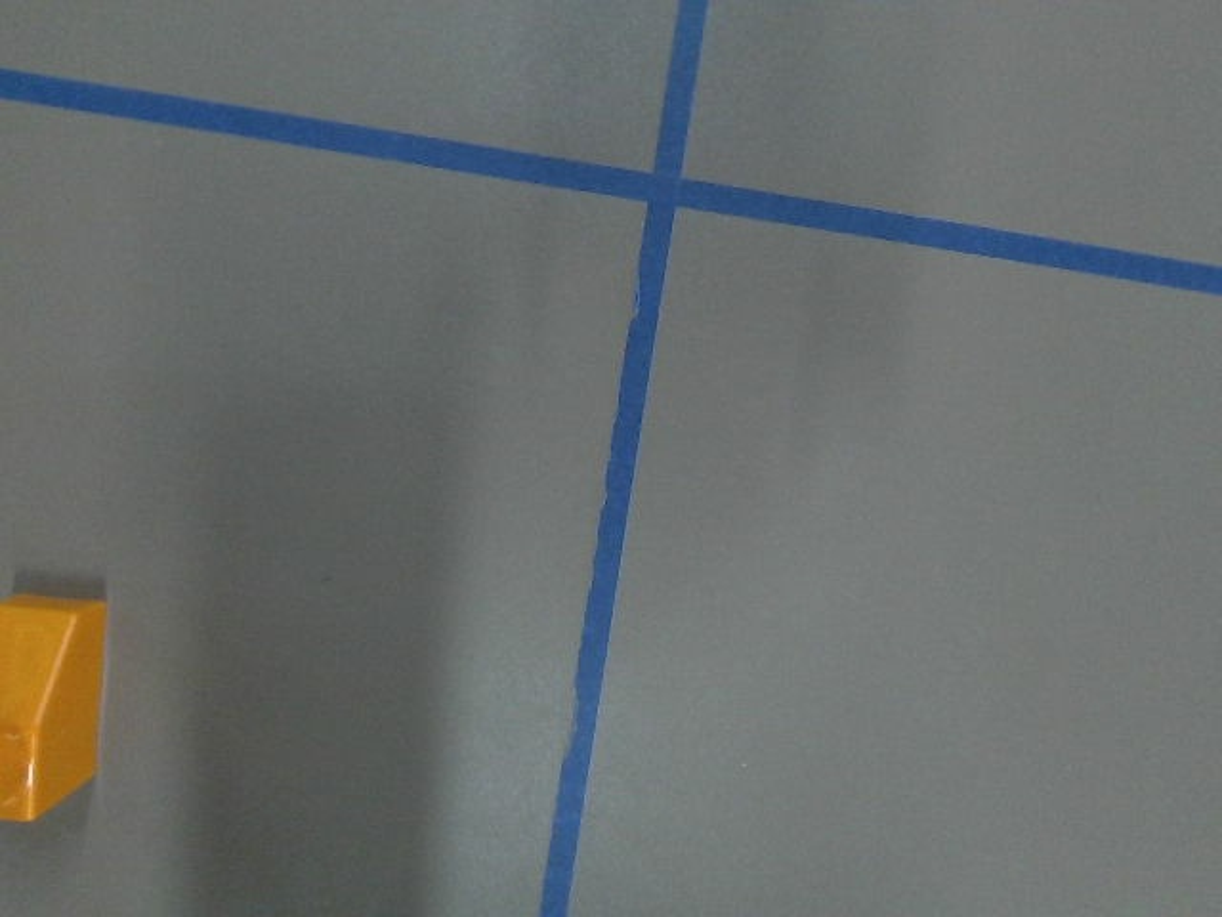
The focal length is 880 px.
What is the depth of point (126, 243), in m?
0.304
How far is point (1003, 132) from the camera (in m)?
0.318
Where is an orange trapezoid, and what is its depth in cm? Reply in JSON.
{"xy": [42, 705], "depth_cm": 28.1}
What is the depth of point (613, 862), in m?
0.324
